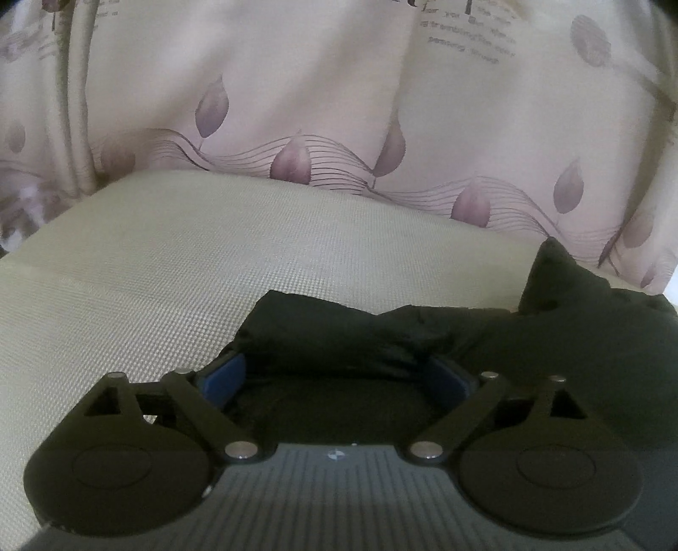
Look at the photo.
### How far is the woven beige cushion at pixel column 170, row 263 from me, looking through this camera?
24.4 cm

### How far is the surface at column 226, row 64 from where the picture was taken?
31.7 cm

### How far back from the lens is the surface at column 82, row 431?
5.3 cm

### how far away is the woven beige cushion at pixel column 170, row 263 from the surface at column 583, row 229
55.3 cm

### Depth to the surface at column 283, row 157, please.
39.7 cm

